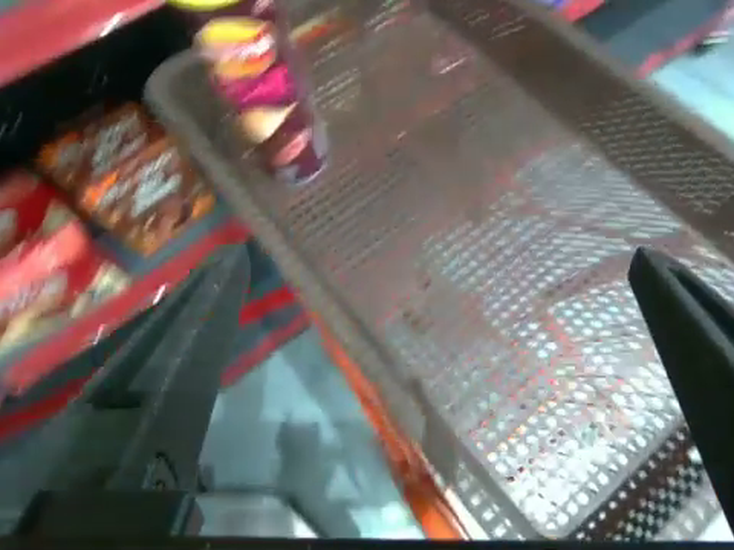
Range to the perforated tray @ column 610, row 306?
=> 42.5 centimeters.
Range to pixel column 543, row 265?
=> 44.5 centimeters.
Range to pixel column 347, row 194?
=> 48.9 centimeters.
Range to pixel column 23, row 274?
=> 65.6 centimeters.
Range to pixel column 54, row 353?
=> 76.3 centimeters.
